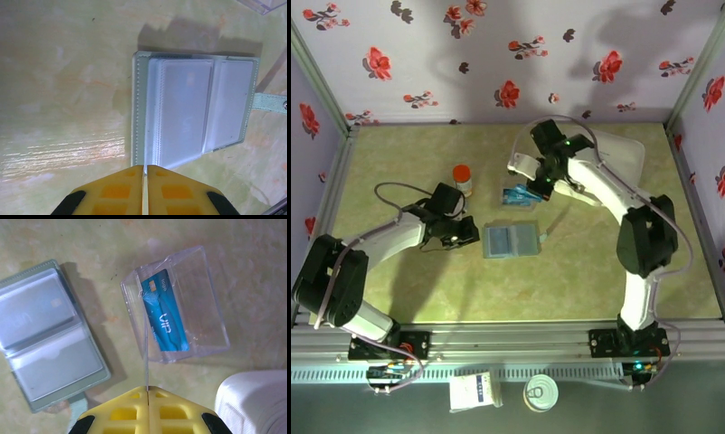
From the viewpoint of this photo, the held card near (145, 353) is 224 millimetres away.
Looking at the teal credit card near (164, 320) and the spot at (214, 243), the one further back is the spot at (214, 243).
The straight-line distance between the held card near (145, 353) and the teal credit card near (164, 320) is 57 millimetres.
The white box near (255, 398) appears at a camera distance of 176 millimetres.
